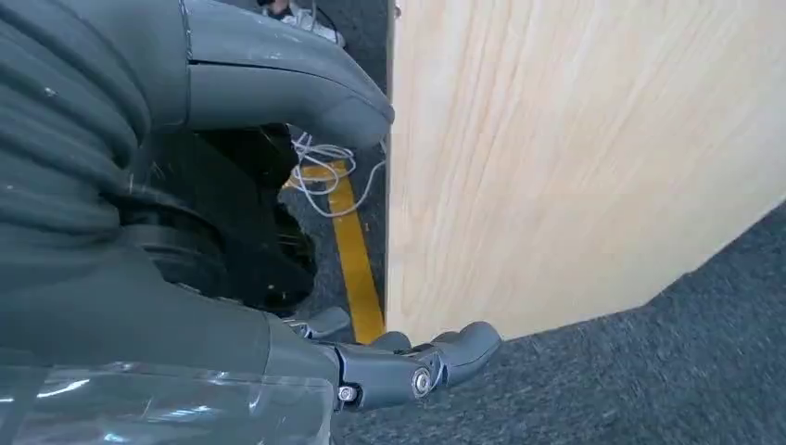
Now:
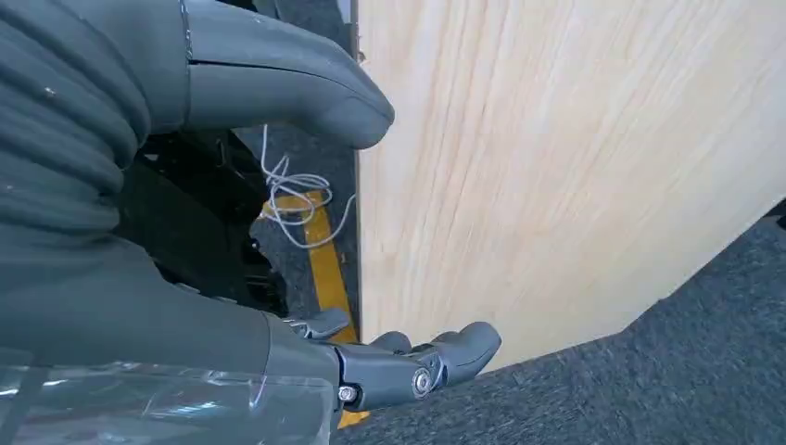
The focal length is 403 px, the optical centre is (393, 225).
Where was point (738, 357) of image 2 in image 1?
[764, 334]
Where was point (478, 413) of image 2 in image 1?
[496, 379]
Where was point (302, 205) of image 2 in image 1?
[327, 175]
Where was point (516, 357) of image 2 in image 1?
[535, 327]
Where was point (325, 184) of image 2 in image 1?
[349, 155]
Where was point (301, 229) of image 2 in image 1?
[325, 198]
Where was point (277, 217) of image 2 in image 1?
[302, 186]
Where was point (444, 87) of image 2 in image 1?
[476, 46]
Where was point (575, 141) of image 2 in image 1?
[605, 104]
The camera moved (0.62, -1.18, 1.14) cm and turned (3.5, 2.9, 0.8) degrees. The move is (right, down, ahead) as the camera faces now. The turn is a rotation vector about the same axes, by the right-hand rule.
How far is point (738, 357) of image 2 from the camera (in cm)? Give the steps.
Same point in image 1: (764, 334)
Lens distortion: small
With the camera's turn undone = (764, 334) rotated by (-3.5, -2.9, -0.8) degrees = (736, 350)
Parallax in y = 350 − 357 = -7 px, too small to triangulate
Depth by eye ≈ 88.5 cm
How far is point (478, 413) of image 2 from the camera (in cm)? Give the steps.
Same point in image 1: (496, 379)
Lens distortion: small
With the camera's turn undone = (496, 379) rotated by (-3.5, -2.9, -0.8) degrees = (479, 405)
Parallax in y = 405 − 413 = -8 px, too small to triangulate
Depth by eye ≈ 74.5 cm
